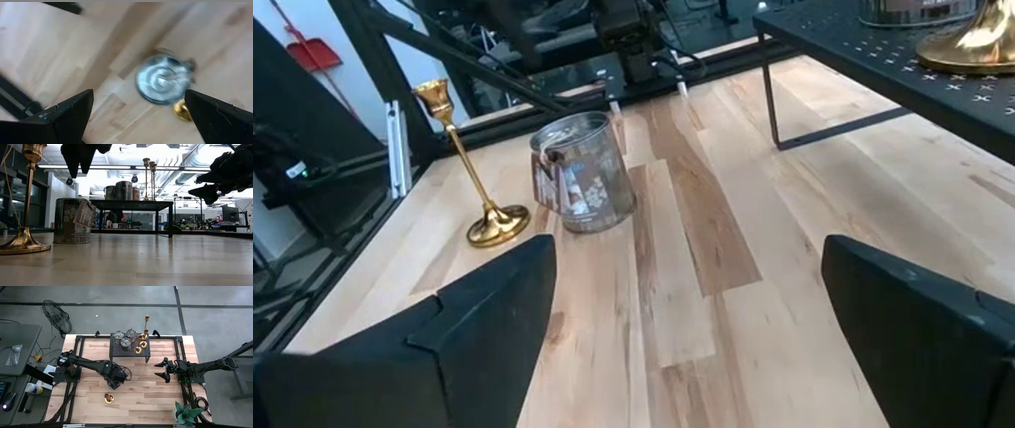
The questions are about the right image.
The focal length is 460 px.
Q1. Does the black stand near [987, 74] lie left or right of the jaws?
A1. Right.

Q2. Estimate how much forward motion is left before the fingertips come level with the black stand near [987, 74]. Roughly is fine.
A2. 0.10 m.

